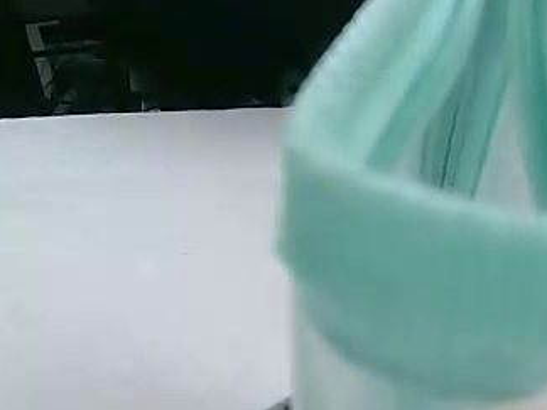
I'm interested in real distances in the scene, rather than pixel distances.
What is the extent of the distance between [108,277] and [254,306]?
75mm

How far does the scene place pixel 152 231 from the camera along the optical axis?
1.327 feet

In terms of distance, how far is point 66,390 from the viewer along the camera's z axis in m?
0.322

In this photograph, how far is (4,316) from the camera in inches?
14.27

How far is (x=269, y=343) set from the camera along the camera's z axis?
0.332 meters

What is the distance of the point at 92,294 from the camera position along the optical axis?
14.56 inches

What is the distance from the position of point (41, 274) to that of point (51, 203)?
0.194ft

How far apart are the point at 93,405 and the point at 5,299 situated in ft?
0.280

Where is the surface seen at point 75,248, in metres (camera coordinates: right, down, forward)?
(-0.098, 0.023, 0.398)

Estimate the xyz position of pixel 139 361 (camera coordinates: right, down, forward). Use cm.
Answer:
(-5.7, 6.7, 33.2)

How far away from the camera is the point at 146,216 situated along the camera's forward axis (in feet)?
1.364

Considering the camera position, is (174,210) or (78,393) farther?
(174,210)

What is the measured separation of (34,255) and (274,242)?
0.389ft

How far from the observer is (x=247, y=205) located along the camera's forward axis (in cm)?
41.7

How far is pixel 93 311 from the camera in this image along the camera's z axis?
0.360 m

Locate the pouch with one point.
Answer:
[461,265]
